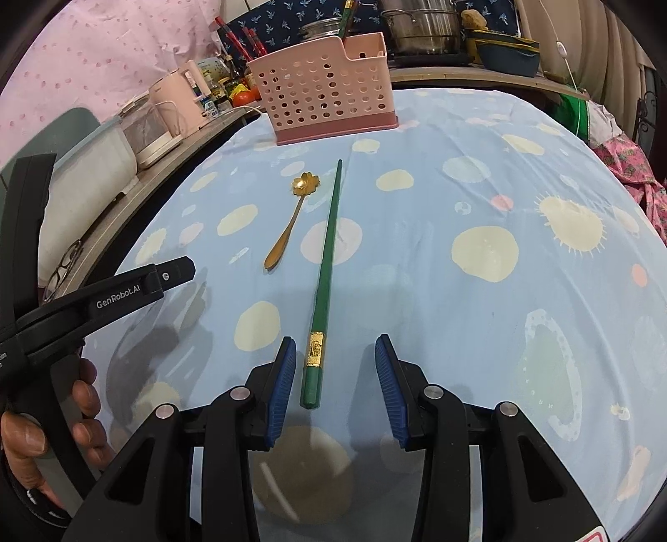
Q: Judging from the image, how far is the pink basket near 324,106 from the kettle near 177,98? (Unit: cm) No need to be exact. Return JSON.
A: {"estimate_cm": 62}
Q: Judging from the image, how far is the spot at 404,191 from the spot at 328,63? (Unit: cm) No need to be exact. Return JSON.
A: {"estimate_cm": 22}
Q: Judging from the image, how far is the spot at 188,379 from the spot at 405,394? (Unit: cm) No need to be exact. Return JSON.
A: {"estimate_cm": 14}
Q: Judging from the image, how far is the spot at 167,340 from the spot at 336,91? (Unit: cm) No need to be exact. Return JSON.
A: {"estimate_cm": 34}
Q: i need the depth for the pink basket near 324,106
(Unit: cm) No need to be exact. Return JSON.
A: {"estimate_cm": 30}
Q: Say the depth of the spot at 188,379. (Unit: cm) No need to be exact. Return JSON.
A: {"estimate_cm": 14}
